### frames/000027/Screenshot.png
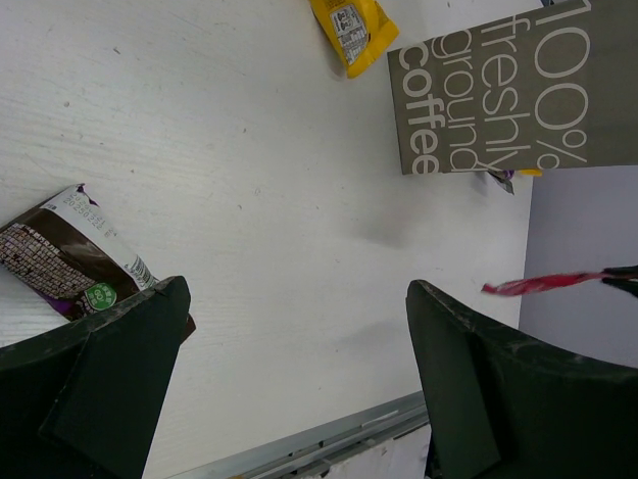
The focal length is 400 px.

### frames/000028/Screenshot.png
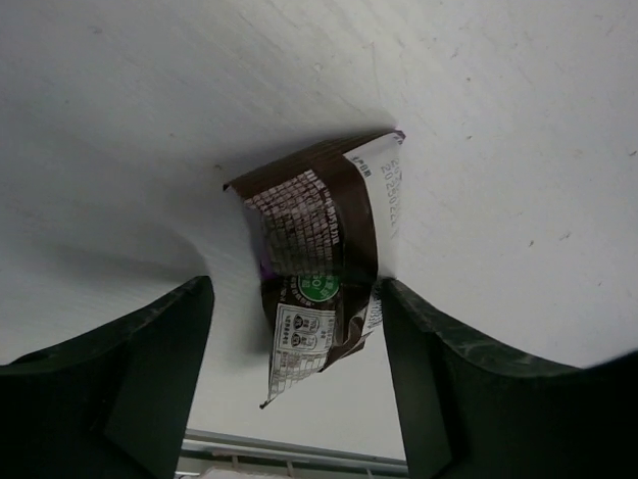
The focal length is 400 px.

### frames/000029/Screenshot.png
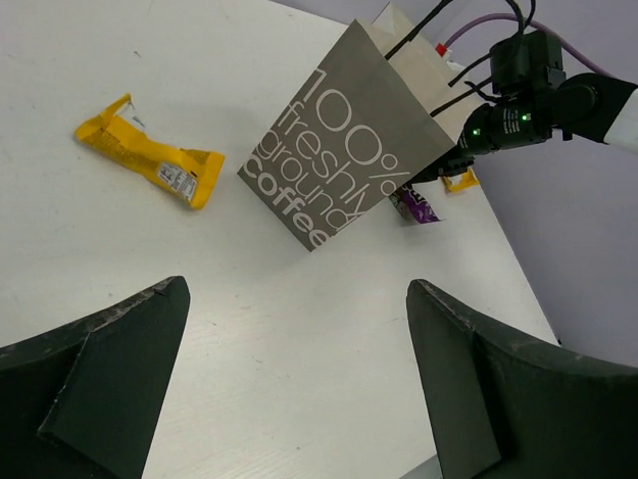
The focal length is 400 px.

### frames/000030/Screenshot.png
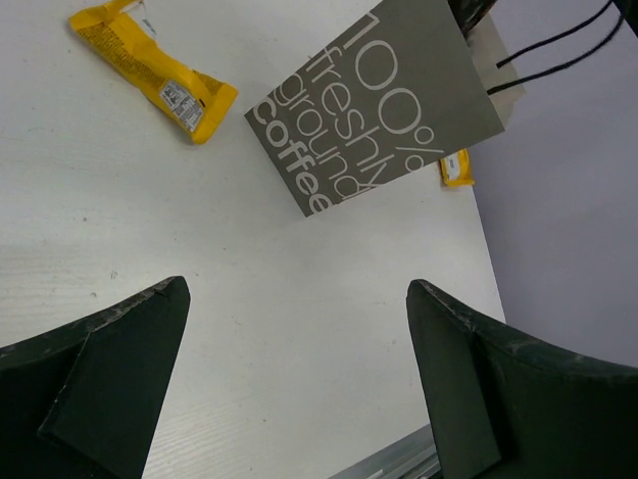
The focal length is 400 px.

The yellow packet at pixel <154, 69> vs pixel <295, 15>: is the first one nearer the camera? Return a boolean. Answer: True
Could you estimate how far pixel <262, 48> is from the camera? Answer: Approx. 46.6 cm.
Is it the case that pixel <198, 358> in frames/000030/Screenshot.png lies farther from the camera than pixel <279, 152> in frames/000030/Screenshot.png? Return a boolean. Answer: False
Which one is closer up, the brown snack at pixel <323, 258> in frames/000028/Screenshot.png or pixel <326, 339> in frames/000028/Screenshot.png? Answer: The brown snack at pixel <323, 258> in frames/000028/Screenshot.png.
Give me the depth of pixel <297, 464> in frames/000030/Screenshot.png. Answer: Approx. 35.5 cm.
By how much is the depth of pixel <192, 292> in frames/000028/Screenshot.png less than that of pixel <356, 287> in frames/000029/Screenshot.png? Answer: 36.9 cm.
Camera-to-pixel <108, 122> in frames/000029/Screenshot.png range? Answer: Approx. 37.5 cm.
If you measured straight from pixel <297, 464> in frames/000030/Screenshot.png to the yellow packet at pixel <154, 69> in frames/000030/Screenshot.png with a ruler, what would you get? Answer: Approx. 36.1 cm.
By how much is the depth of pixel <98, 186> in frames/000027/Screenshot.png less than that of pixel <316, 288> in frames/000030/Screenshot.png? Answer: 20.6 cm.
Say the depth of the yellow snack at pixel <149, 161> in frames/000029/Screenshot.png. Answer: Approx. 38.5 cm.
